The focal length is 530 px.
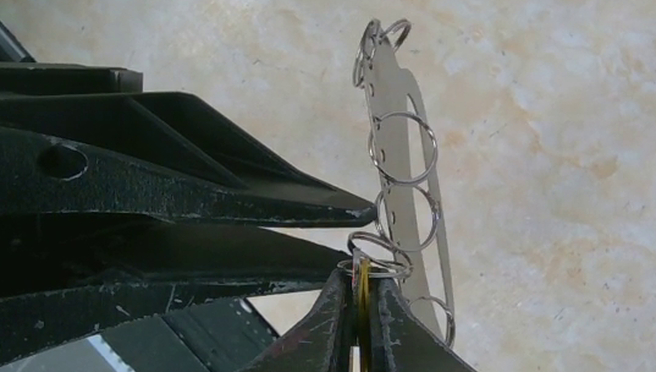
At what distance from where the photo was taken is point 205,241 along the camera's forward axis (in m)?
0.166

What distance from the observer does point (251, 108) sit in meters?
0.423

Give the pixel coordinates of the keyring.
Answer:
(406, 191)

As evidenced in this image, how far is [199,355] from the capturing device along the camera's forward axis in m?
0.446

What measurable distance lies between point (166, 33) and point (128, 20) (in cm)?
3.3

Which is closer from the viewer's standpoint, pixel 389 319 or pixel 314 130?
pixel 389 319

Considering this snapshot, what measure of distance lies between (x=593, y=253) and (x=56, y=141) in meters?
0.366

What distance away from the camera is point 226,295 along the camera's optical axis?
0.152 meters

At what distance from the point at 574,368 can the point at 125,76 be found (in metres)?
0.374

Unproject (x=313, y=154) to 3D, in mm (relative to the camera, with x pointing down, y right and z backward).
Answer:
(-24, -10, -415)

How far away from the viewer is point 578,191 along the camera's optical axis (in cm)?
37.5

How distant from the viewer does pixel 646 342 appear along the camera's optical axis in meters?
0.373

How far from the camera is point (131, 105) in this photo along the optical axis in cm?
15.8

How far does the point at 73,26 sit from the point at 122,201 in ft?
1.232

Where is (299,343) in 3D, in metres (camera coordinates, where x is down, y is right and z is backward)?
(0.027, -0.005, -0.091)

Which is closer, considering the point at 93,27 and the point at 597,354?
the point at 597,354

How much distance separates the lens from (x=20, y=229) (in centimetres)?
14.6

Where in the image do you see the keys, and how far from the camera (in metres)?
(359, 289), 0.123 metres

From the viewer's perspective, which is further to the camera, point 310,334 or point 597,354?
point 597,354
